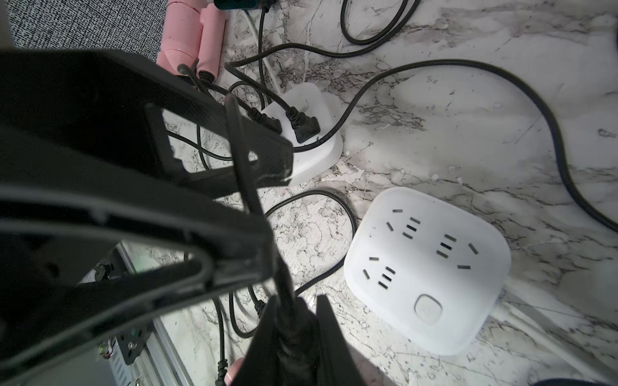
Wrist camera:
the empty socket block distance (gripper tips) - 116 mm.
